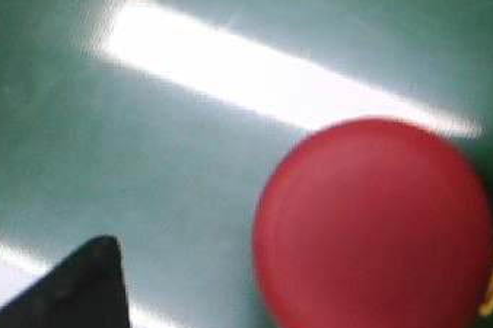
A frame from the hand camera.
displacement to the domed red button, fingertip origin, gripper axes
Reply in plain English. Roughly 0.000 m right, 0.007 m up and 0.004 m forward.
